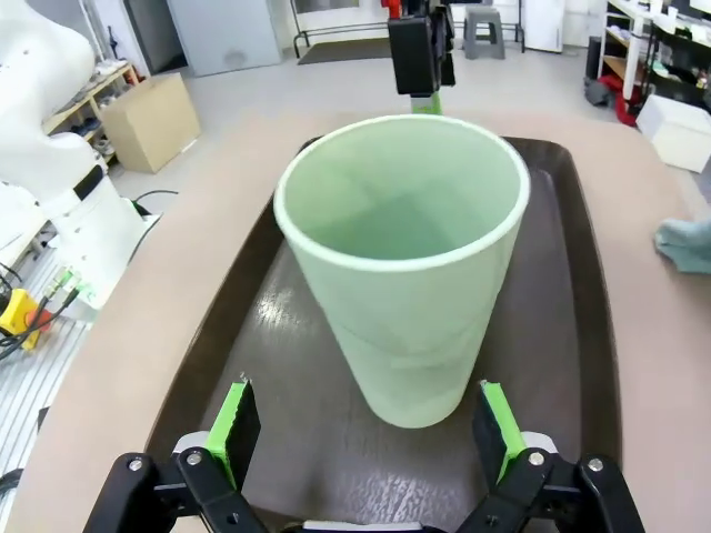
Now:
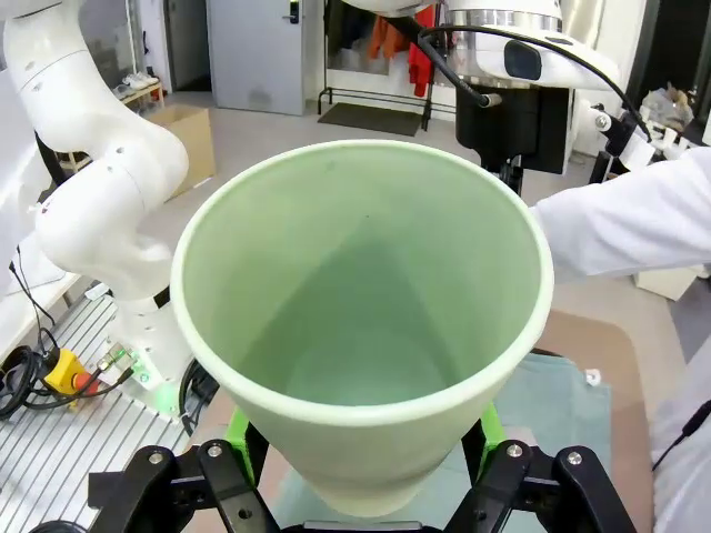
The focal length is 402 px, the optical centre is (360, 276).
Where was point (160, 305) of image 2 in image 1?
[83, 197]
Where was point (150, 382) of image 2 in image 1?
[98, 300]
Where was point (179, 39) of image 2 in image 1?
[145, 25]
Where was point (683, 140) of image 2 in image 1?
[672, 9]
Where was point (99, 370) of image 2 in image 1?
[45, 298]
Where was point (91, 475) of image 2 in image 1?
[42, 411]
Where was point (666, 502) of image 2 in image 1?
out of view
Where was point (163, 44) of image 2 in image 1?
[131, 35]
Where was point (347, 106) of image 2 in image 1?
[325, 44]
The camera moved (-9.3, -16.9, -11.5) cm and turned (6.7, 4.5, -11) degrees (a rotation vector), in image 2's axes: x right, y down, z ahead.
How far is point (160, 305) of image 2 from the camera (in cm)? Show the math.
In image 1: (83, 197)
Lens distortion: too large to triangulate
Depth: about 53.7 cm
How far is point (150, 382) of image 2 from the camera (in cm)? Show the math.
In image 1: (98, 300)
Lens distortion: too large to triangulate
Depth: about 60.7 cm
